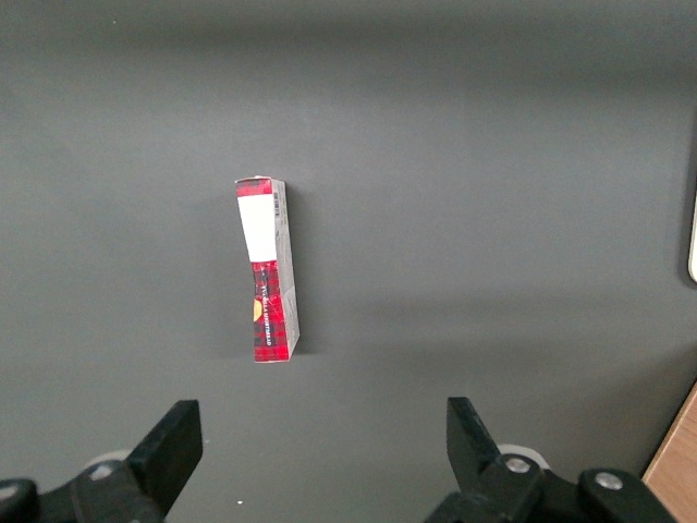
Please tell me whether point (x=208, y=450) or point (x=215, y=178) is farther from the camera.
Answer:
point (x=208, y=450)
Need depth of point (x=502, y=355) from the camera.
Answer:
56.1 cm
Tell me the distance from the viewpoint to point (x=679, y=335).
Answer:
55.7 cm
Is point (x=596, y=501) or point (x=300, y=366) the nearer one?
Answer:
point (x=596, y=501)
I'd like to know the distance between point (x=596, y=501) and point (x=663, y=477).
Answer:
64.9 cm
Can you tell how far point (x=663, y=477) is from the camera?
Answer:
56.6 cm
